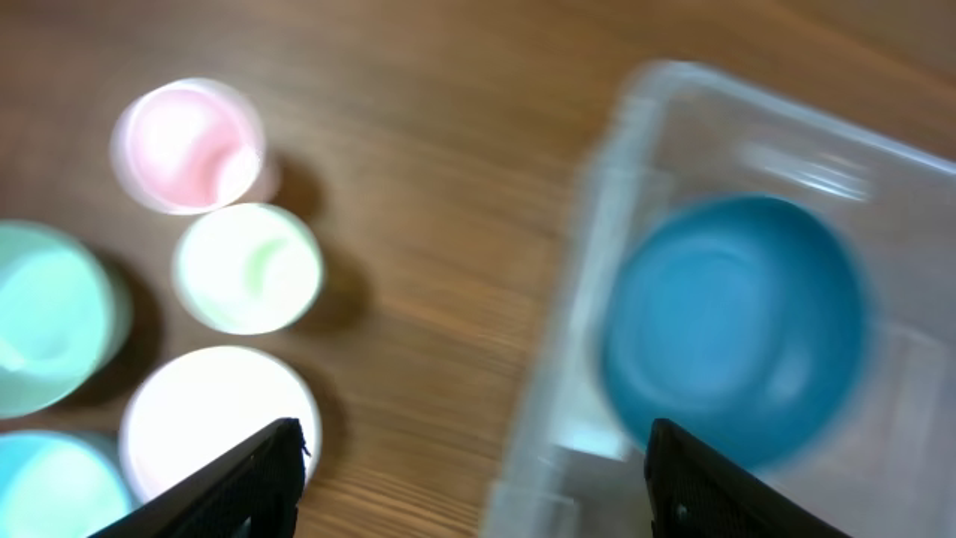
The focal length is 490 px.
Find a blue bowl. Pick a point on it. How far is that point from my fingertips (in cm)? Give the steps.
Where the fingertips would meet: pixel (474, 442), depth ≈ 9.5 cm
Blue bowl: pixel (738, 322), depth ≈ 39.0 cm
Forward = object depth - fingertip depth = 39.0 - 9.5 = 29.5 cm
Right of the fingertips ≈ 21.1 cm
Down from the fingertips ≈ 0.8 cm
Distance = √(forward² + right² + down²) = √(29.5² + 21.1² + 0.8²) = 36.3 cm
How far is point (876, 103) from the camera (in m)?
0.446
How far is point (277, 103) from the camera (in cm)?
37.3
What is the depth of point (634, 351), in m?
0.382
